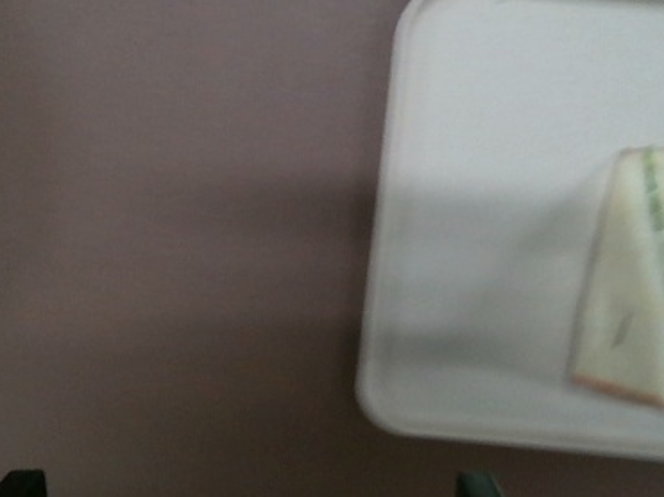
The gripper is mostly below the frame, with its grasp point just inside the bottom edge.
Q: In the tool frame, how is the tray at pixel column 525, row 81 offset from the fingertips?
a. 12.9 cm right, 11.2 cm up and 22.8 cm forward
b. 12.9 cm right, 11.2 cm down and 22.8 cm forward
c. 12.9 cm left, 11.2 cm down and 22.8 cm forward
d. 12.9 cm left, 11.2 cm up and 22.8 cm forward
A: a
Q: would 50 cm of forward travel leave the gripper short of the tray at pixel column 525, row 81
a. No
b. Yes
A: a
